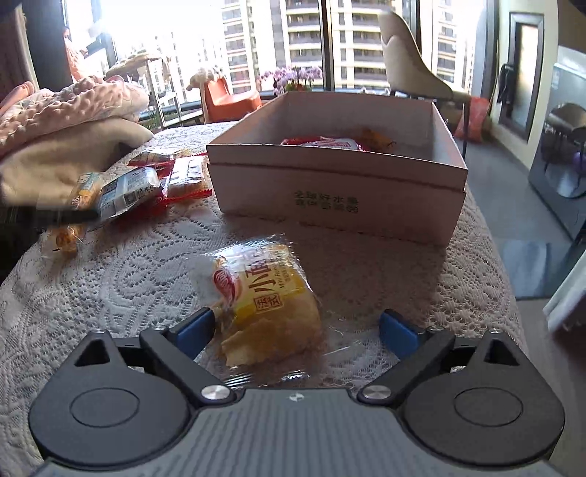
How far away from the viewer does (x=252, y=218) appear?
23.7 cm

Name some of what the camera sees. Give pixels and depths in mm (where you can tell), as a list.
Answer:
- red packet [322,142]
- chair [410,70]: 1187 mm
- yellow bread packet [267,305]: 126 mm
- table [110,279]: 195 mm
- pink box [341,198]: 195 mm

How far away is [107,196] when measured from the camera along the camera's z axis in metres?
0.257

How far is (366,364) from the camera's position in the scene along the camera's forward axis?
0.446 feet

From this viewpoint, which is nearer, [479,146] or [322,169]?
[322,169]

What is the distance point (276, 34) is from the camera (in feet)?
5.894

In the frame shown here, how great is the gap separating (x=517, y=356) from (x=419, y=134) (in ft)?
1.054

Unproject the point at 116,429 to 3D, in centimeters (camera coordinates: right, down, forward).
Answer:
(-3.7, 3.7, 3.7)

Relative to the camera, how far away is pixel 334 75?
188.8 cm

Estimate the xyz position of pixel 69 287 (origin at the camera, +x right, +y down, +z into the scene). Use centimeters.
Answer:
(-21.6, 3.8, 19.0)

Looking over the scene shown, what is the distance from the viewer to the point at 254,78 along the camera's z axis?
2.060 m

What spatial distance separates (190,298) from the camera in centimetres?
17.8

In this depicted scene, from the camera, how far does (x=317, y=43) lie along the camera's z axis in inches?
70.36

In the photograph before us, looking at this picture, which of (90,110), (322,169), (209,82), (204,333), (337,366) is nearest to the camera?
(204,333)

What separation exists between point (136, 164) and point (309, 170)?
0.865ft

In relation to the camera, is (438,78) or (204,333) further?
(438,78)

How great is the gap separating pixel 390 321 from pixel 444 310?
0.068 meters

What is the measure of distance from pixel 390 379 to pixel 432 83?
1640 millimetres
